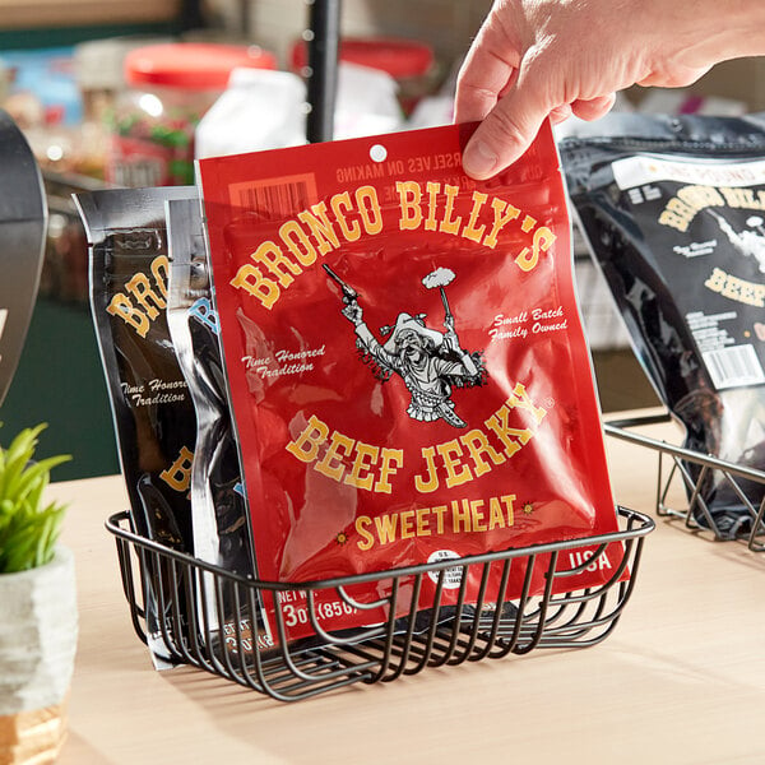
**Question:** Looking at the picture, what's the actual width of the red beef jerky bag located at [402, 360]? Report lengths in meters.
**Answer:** 0.169

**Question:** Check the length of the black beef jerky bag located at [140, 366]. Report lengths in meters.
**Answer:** 0.221

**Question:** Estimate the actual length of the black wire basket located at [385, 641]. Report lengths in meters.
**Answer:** 0.233

